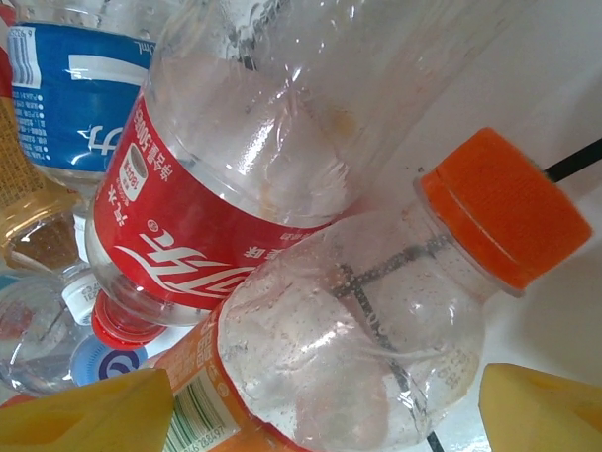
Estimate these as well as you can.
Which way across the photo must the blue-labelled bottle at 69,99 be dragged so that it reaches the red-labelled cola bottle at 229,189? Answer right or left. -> right
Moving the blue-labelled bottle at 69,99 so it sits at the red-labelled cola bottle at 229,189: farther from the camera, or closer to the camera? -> closer
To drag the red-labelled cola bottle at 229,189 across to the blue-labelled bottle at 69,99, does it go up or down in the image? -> up
